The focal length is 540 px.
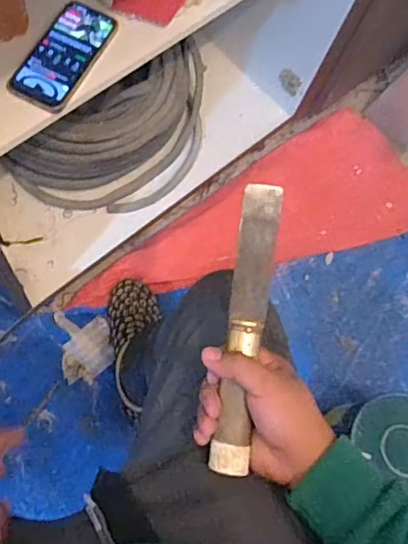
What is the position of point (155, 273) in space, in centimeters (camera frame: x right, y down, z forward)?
(-10.2, 0.1, 108.9)

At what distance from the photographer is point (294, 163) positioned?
48.66 inches

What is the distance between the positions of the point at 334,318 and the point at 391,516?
2.417 feet

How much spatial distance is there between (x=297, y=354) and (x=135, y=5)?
713 mm

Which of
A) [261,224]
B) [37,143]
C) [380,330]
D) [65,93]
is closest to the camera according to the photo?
[261,224]

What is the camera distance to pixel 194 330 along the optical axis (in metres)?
0.587

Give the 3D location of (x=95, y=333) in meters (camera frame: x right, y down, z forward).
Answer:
(-0.214, 0.118, 1.049)

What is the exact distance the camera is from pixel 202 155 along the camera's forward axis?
1127mm

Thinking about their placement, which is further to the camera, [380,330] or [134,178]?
[380,330]

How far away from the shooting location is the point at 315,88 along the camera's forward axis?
1.095 metres

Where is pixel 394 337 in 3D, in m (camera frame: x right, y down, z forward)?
(0.367, 0.125, 1.154)

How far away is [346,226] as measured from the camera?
4.005ft

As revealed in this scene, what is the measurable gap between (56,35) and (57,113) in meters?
0.117

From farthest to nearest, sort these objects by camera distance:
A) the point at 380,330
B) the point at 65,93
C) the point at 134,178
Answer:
the point at 380,330 > the point at 134,178 > the point at 65,93

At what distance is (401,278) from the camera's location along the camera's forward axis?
1.191 m

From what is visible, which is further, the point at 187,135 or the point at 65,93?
the point at 187,135

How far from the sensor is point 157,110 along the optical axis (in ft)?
3.214

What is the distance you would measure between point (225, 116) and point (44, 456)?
2.449ft

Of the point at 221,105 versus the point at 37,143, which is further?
the point at 221,105

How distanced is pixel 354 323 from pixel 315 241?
0.623 feet

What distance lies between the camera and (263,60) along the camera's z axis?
3.602 ft

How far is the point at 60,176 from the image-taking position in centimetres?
98.7

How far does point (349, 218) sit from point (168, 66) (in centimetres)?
50.9
